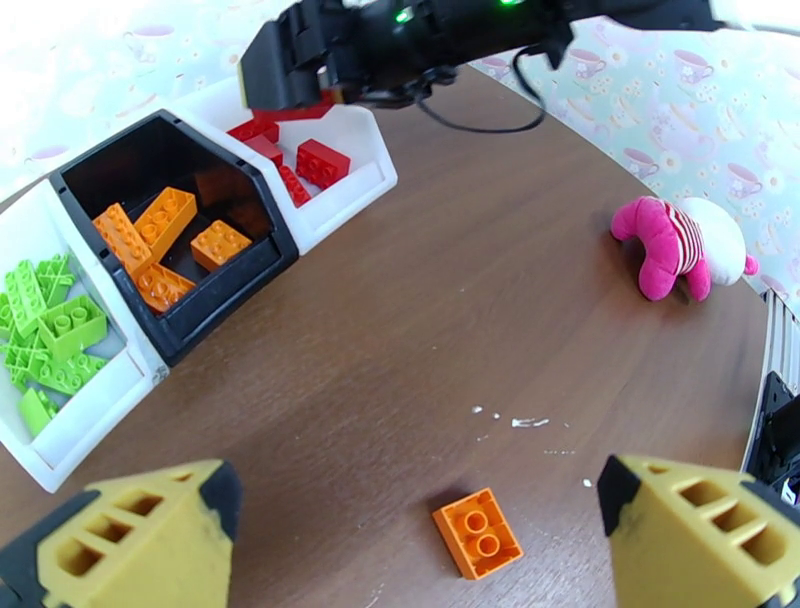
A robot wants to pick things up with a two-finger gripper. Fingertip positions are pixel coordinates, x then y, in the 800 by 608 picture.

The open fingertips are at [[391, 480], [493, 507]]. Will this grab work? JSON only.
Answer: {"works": false, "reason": "slips"}

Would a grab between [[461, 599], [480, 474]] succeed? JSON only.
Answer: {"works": true}

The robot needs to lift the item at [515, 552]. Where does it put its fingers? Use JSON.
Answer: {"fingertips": [[431, 555], [509, 516]]}

